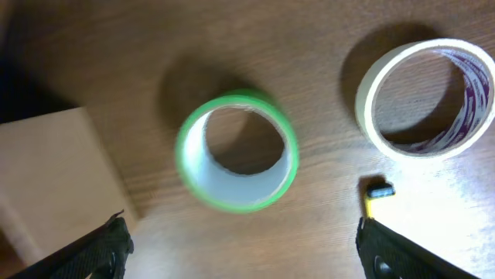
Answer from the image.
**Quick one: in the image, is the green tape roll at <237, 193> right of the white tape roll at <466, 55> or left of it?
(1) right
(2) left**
(2) left

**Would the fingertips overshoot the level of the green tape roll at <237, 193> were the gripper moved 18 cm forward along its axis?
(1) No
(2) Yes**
(2) Yes

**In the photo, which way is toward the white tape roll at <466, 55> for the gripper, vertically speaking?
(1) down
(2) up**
(2) up

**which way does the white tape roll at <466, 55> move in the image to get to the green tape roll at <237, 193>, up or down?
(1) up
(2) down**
(2) down

